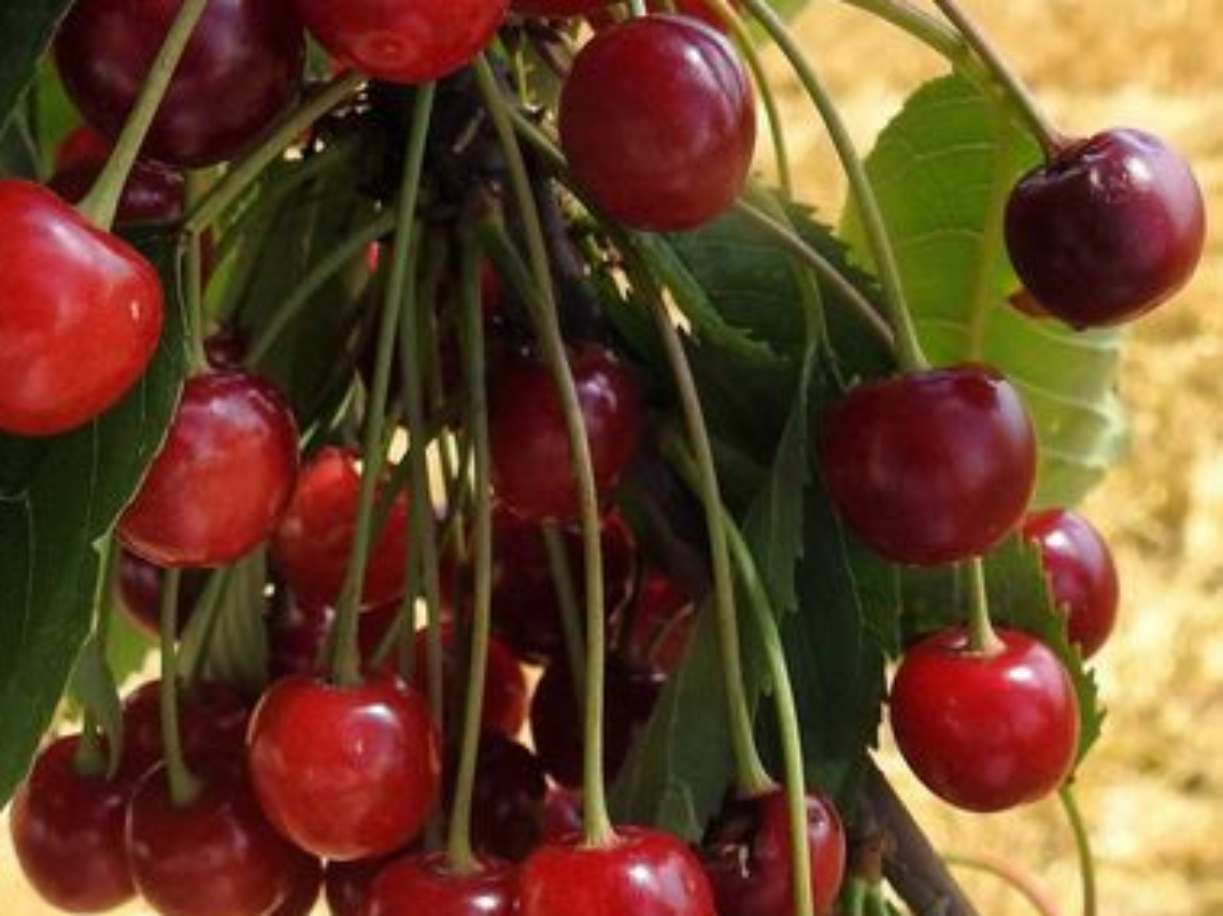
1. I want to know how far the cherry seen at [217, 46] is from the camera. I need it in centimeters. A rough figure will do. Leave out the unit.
30
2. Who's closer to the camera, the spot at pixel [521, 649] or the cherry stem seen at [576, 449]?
cherry stem seen at [576, 449]
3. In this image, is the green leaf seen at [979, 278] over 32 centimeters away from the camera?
yes
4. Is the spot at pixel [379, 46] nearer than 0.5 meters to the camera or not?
yes
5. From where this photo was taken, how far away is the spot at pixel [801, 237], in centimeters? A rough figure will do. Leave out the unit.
38
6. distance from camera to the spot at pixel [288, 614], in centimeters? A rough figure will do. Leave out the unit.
41
